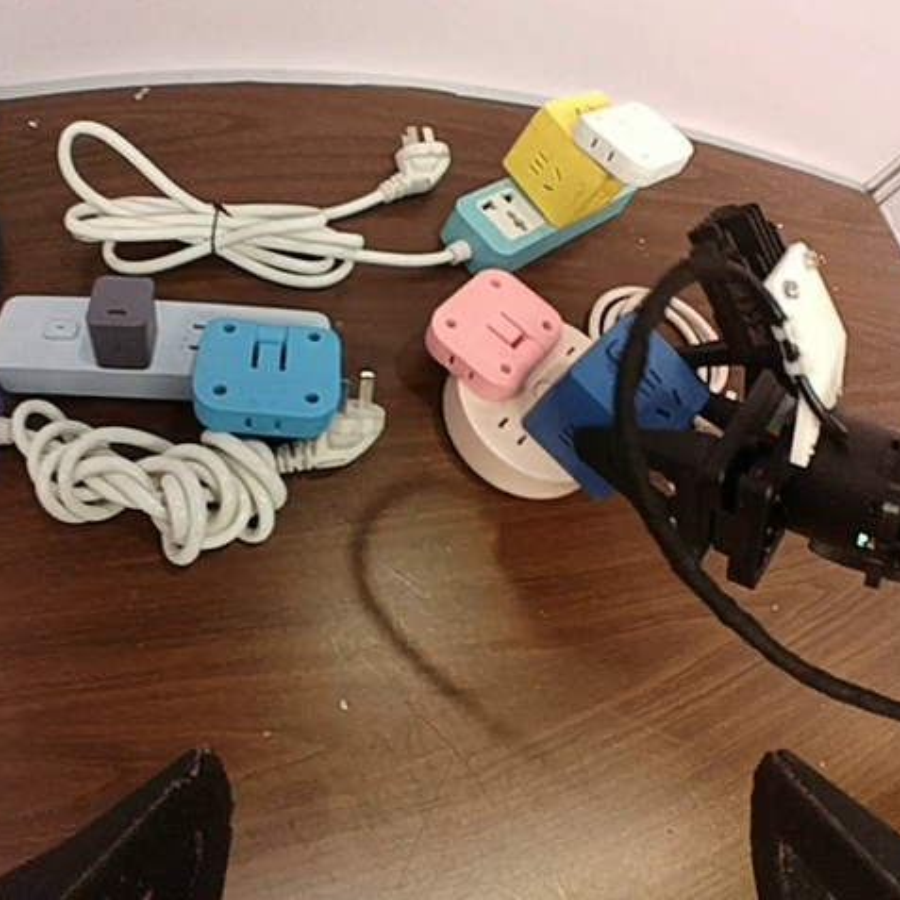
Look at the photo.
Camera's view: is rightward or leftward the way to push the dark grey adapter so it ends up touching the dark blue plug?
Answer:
rightward
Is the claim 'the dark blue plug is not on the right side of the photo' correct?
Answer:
no
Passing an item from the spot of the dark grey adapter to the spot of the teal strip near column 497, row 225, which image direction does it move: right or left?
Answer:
right
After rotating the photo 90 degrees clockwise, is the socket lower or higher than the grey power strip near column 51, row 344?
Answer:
lower
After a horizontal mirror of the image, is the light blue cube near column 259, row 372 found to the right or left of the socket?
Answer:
right
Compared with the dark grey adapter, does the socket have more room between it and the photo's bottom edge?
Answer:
no
